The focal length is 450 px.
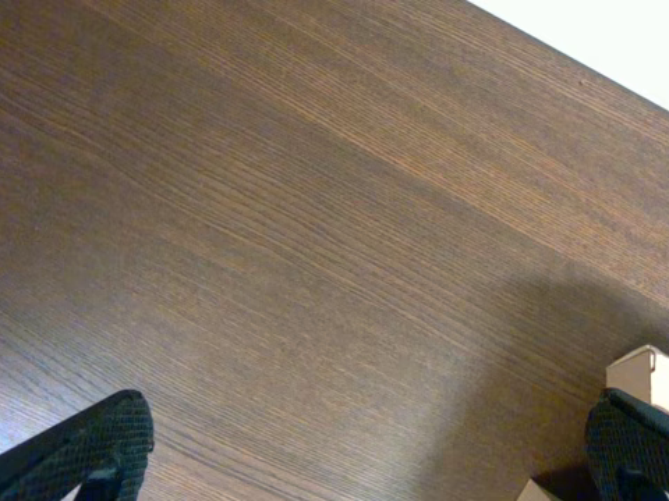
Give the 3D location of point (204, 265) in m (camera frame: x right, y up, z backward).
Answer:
(-0.098, -0.011, -0.356)

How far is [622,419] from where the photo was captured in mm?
78

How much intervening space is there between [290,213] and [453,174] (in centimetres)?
13.3

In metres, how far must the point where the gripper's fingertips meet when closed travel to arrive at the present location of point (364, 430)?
0.274

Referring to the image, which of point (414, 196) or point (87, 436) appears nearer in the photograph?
point (87, 436)

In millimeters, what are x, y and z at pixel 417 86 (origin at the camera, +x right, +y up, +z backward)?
(67, 132, -359)

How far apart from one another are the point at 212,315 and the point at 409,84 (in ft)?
0.781

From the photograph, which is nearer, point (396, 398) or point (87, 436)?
point (87, 436)

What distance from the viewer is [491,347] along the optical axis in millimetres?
349

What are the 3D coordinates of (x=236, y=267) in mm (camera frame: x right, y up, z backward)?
(-74, -13, -355)

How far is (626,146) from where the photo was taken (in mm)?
354

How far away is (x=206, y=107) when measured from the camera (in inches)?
14.24

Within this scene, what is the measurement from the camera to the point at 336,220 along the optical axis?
356mm

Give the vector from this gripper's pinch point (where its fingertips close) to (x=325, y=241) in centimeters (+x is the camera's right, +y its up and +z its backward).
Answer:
(-1.5, 4.1, -26.0)

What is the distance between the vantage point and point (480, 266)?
0.352 m

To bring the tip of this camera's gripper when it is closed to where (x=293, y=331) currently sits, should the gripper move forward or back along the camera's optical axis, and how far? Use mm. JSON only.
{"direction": "forward", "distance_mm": 258}

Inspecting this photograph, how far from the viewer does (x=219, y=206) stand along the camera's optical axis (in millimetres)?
358

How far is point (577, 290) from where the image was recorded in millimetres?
349

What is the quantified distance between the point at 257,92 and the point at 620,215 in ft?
1.020

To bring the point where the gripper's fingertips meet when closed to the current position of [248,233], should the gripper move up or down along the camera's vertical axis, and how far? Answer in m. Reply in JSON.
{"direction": "up", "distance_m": 0.047}

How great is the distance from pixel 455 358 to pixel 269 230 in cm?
17.6

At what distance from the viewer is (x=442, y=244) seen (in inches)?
13.90

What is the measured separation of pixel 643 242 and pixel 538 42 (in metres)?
0.188

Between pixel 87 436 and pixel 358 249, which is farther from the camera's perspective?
pixel 358 249

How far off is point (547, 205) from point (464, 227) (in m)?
0.071
